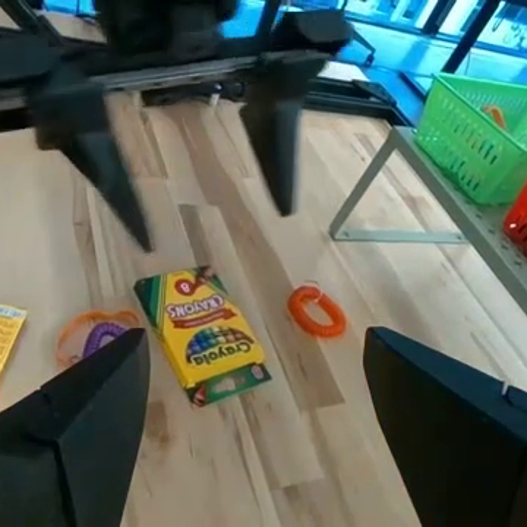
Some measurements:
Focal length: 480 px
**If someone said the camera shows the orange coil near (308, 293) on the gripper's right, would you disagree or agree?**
Agree

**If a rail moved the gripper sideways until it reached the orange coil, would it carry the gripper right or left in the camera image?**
Right

